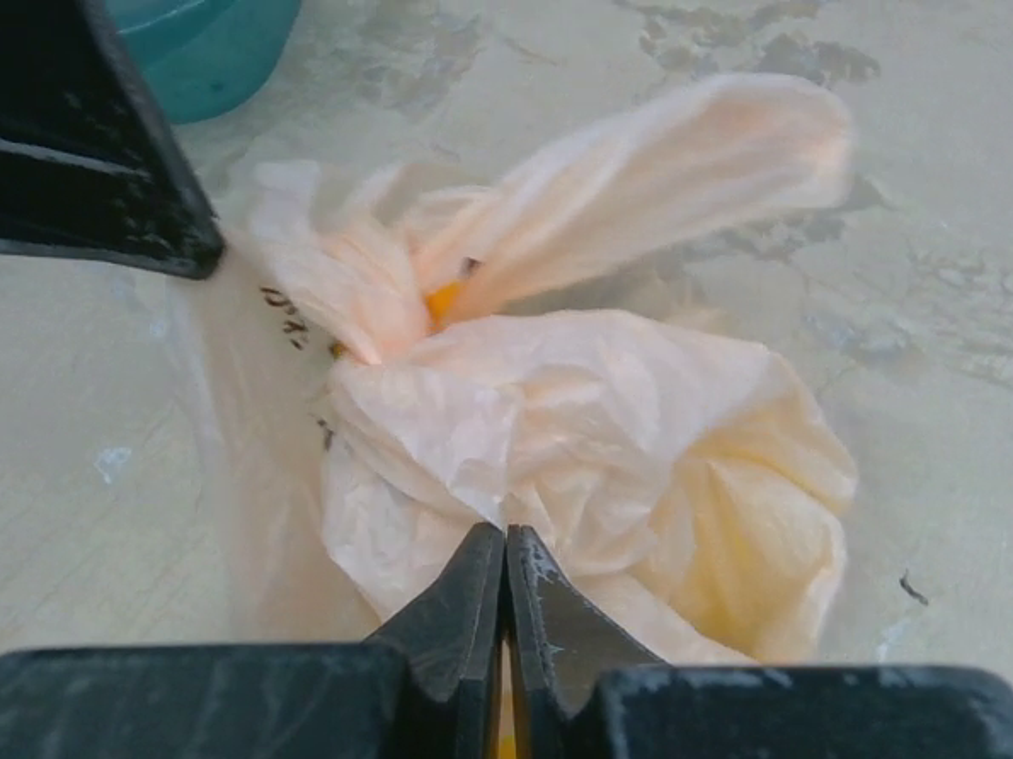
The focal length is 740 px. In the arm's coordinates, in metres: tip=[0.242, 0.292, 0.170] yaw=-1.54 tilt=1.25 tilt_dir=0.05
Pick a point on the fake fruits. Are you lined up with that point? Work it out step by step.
Fake fruits: pixel (445, 303)
Where the gripper would land if it went straight down: (538, 652)
Error right in the image ≈ -0.019 m
Error up in the image ≈ 0.074 m
Image right, in the arm's axes = (cos(yaw), sin(yaw)) = (cos(-1.54), sin(-1.54)) = (0.031, -1.000)
Image up, in the arm's axes = (-sin(yaw), cos(yaw)) = (1.000, 0.031)
Move = error right · image right + error up · image up = -0.019 · (0.031, -1.000) + 0.074 · (1.000, 0.031) = (0.073, 0.021) m
Goal = tip + move = (0.242, 0.292) + (0.073, 0.021) = (0.315, 0.313) m
Length of the move = √(0.073² + 0.021²) = 0.076 m
Lined up (within 0.02 m)? 0.076 ≥ 0.02, so no
